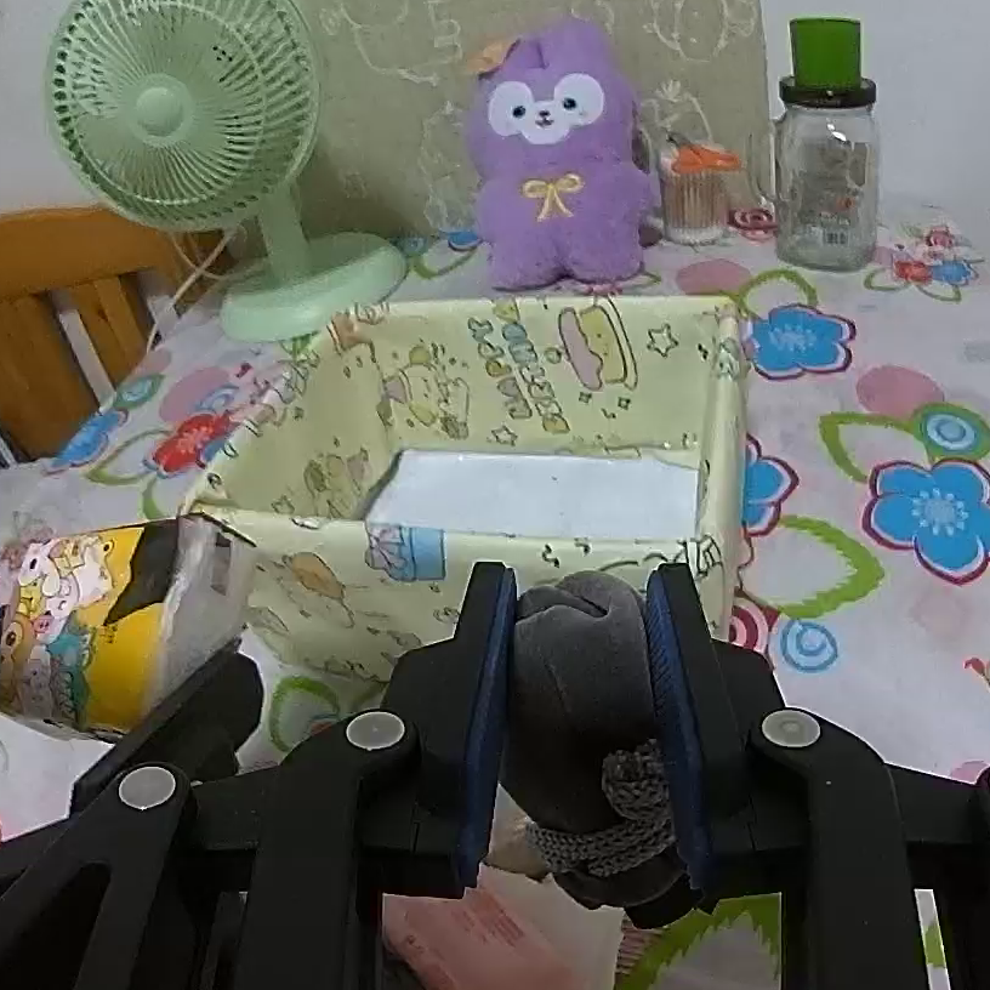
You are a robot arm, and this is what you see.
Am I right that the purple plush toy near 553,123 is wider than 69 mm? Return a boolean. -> True
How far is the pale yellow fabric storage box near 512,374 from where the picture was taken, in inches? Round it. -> The camera is 14 in from the pale yellow fabric storage box near 512,374.
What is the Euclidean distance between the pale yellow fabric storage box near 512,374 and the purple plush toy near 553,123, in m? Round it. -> Just about 0.27 m.
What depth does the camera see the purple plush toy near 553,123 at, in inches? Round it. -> Estimated at 21 in.
